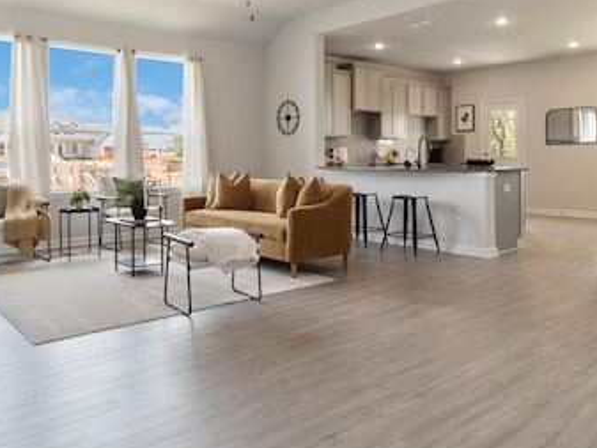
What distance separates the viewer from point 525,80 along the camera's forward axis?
32.7 ft

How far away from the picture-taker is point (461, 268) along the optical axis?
5449mm

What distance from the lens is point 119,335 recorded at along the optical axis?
3.57 meters

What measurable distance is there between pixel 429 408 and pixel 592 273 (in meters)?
3.39

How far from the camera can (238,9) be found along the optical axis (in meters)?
7.40

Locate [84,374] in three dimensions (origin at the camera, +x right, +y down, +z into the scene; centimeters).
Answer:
(-109, 76, 295)

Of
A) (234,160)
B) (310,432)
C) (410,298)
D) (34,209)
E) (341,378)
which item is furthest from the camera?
(234,160)

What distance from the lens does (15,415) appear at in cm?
251

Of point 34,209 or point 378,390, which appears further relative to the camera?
point 34,209

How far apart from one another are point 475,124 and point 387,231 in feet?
16.3

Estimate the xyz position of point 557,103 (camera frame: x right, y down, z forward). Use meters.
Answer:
(4.64, -2.17, 9.53)

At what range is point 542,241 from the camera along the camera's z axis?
7031mm

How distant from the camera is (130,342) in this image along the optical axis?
343 centimetres

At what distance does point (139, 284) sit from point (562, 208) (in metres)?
7.79

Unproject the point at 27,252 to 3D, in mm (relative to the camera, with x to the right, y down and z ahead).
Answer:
(-2846, 276, 5967)

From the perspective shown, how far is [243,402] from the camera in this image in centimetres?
258

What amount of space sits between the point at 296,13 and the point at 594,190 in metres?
5.85

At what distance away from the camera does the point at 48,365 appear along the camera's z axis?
3.08 metres

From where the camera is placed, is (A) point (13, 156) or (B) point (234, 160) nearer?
(A) point (13, 156)

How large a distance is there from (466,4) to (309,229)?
10.7 ft

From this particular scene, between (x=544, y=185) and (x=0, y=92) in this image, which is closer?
(x=0, y=92)

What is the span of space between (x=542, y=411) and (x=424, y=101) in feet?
29.7

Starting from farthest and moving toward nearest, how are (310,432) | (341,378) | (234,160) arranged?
(234,160) → (341,378) → (310,432)
